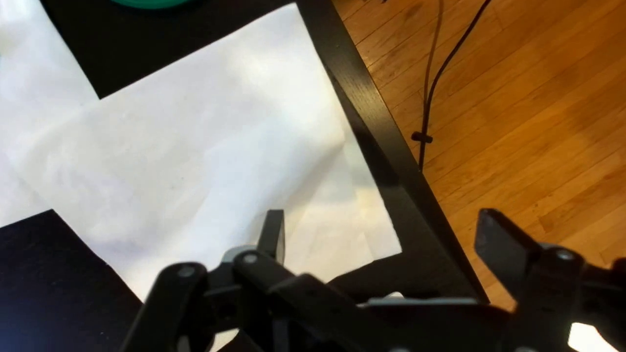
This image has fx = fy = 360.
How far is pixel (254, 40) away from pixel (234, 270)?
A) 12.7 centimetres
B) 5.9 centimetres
A

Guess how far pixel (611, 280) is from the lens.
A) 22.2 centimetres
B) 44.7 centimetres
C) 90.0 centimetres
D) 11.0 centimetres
D

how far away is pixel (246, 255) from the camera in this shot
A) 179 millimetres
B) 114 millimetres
B

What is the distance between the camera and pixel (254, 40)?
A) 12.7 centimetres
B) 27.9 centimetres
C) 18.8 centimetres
C

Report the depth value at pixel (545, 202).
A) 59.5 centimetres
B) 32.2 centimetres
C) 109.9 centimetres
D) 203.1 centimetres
C

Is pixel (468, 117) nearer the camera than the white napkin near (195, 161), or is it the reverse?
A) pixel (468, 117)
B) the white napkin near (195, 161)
B

